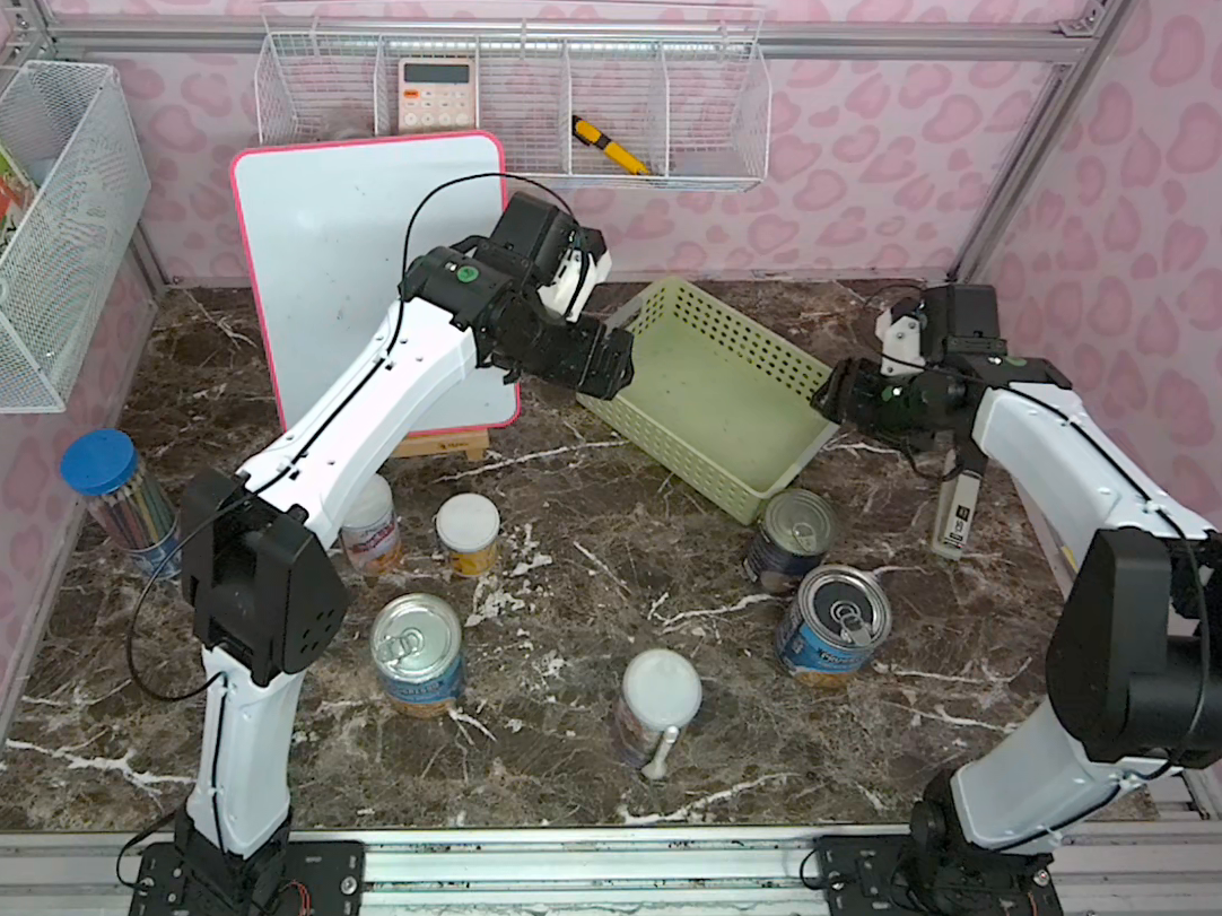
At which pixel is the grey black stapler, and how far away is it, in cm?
(957, 508), 95.1 cm
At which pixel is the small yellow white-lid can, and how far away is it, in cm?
(469, 525), 90.7 cm
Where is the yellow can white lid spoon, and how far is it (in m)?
(660, 688), 0.733 m
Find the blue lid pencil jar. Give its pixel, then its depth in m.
(110, 480), 0.790 m
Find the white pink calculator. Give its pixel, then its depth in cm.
(433, 94), 96.4 cm
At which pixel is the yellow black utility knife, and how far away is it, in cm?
(591, 133), 100.1 cm
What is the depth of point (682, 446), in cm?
95.6
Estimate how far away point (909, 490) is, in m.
1.009
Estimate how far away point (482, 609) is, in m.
0.922
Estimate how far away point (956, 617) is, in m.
0.909
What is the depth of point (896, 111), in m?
1.067
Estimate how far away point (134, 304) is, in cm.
123.4
